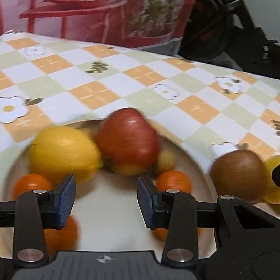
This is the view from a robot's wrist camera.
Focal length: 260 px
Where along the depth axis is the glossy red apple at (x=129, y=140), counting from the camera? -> 22.3 cm
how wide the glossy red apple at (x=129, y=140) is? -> 5.5 cm
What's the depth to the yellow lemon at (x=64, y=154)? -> 20.5 cm
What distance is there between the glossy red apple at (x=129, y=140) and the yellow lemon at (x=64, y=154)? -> 5.9 cm
